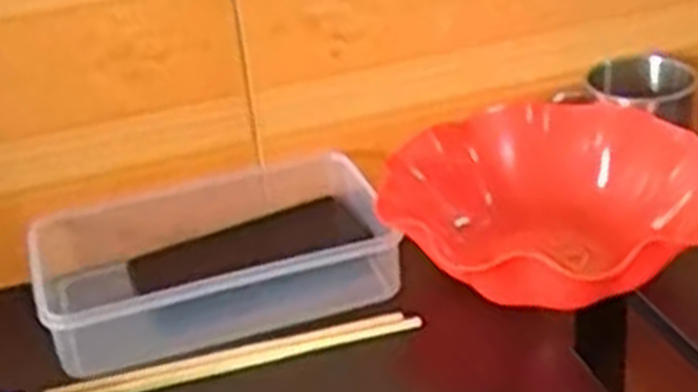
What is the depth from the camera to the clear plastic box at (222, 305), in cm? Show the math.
Opposite edges: (40, 324), (400, 233)
True span across the view ≈ 25.6 cm
Span in pixels = √((400 - 40)² + (324 - 233)²) = 371 px
Focal length ≈ 1120 px
Depth = focal length · true span / span in pixels = 1120 · 25.6 / 371 = 77.3 cm
